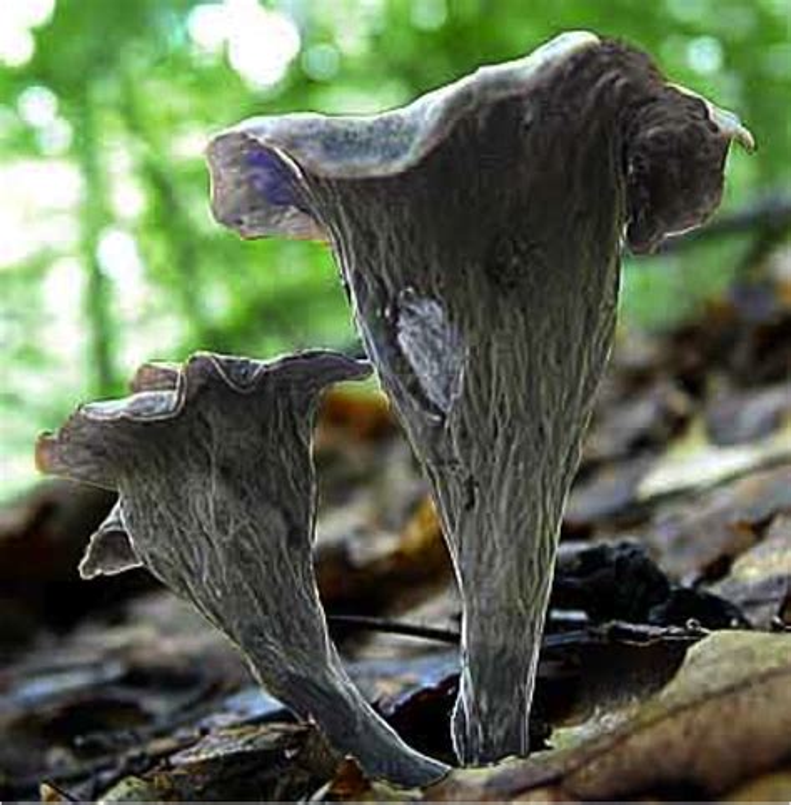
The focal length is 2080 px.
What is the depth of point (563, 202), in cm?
23.0
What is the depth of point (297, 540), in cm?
25.7
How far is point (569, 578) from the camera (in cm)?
30.0
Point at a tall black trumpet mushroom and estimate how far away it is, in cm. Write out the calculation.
Pixel: (489, 294)
Opposite edges: (484, 760), (494, 69)
Span in pixels = √((494 - 484)² + (760 - 69)²) = 691 px
True span ≈ 7.8 cm
Distance = focal length × true span / span in pixels = 2080 × 7.8 / 691 = 23.5 cm
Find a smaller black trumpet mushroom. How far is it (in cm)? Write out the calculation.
Pixel: (231, 521)
Opposite edges: (144, 368), (398, 782)
Span in pixels = √((398 - 144)² + (782 - 368)²) = 486 px
True span ≈ 5.9 cm
Distance = focal length × true span / span in pixels = 2080 × 5.9 / 486 = 25.3 cm
